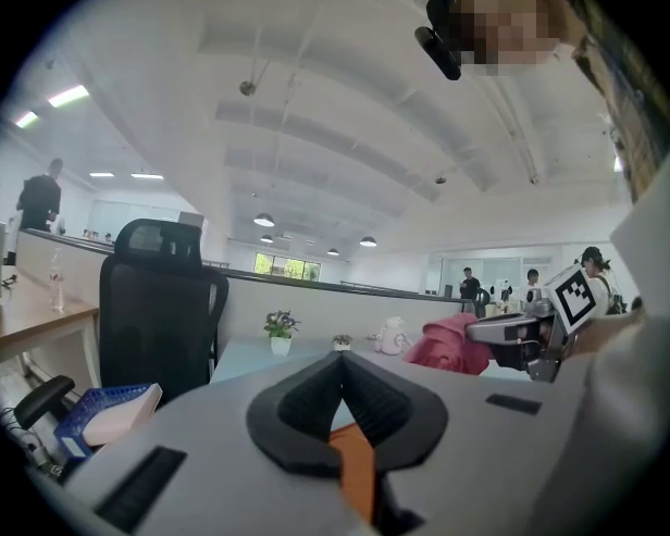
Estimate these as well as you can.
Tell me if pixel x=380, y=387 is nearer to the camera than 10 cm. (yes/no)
Yes
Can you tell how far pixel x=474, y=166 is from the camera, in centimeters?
I'd estimate 230.3 cm.
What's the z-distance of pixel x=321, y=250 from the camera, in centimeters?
Its depth is about 563.4 cm.
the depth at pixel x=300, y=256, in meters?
It's about 5.530 m away.
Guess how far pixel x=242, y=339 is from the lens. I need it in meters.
Around 0.552 m.
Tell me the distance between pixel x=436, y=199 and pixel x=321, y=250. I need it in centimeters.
It's about 391.2 cm.
